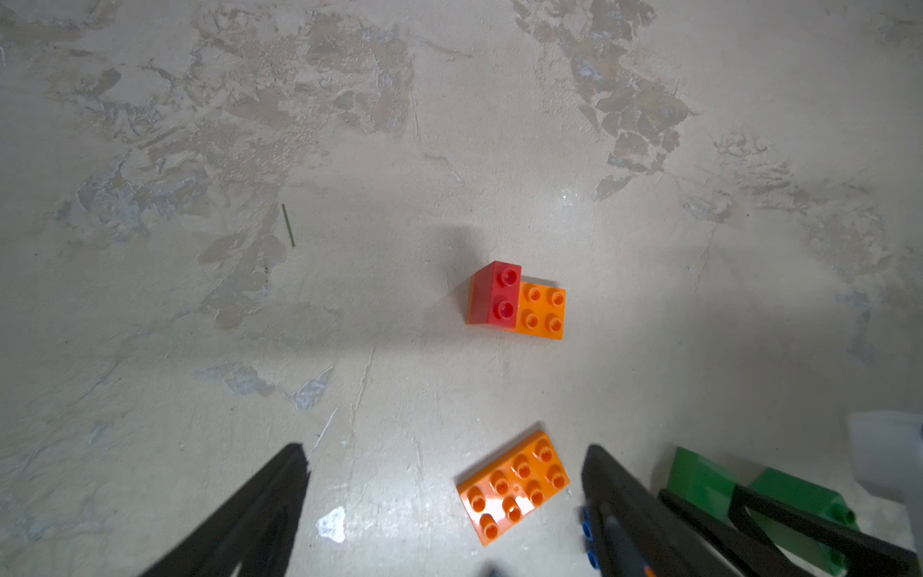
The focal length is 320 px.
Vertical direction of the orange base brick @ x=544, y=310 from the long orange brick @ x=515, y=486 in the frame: up
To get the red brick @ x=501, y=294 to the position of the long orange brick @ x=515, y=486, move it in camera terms 1.1 cm right, 10.8 cm down and 1.7 cm forward.
